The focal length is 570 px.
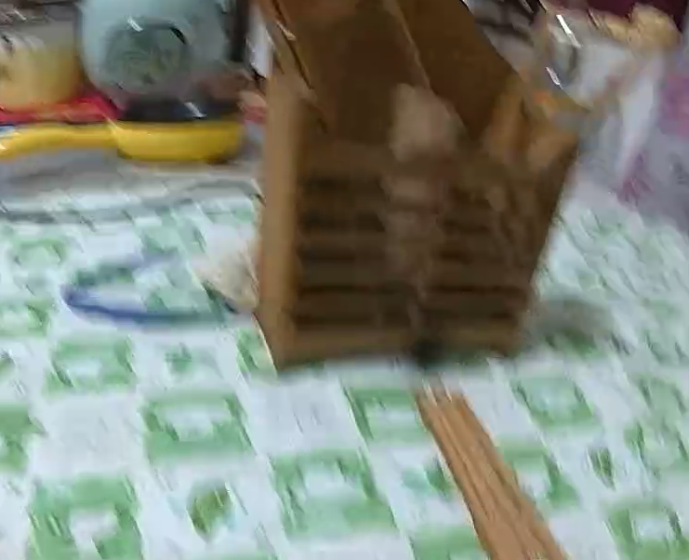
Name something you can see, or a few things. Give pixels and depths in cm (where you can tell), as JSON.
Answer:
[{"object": "green-and-white checked tablecloth", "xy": [187, 483], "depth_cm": 20.4}, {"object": "wooden slatted utensil holder", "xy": [401, 186], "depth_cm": 25.4}, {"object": "blue band", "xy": [132, 297]}]

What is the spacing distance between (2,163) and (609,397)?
629 mm

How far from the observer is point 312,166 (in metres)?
0.236

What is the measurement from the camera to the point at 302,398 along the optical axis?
26.4 centimetres

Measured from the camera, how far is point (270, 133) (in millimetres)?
273

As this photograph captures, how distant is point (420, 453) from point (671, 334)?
0.272 meters

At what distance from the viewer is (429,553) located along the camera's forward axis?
0.195 meters

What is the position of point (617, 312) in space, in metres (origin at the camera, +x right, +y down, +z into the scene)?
(0.211, 0.015, 0.407)

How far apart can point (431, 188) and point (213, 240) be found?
194 mm

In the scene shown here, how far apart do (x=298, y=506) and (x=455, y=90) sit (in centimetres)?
22.5

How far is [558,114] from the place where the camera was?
0.278 metres

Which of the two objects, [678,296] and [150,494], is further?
[678,296]

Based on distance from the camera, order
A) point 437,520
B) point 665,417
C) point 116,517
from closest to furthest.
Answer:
point 116,517 → point 437,520 → point 665,417

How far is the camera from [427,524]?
0.207 metres

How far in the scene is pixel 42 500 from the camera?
0.182m

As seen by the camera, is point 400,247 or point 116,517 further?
point 400,247

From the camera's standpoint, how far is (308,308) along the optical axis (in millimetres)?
269

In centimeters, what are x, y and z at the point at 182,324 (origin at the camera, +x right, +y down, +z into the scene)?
(-8.7, 2.3, 30.2)
